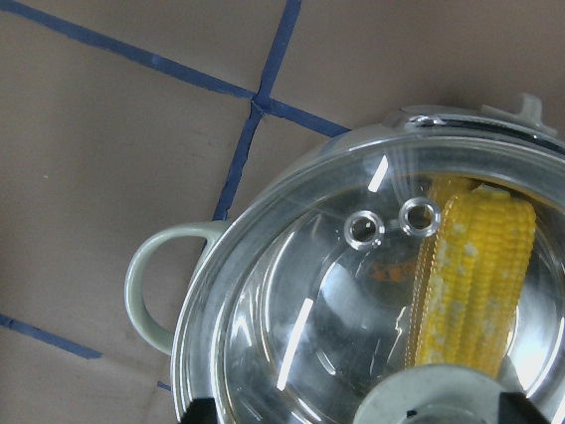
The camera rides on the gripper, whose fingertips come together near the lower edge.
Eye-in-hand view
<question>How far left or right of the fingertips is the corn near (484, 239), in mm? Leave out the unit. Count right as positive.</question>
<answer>70</answer>
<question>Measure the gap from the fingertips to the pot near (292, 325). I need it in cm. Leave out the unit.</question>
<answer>14.6</answer>
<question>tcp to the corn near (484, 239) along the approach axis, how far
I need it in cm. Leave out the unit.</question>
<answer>7.7</answer>
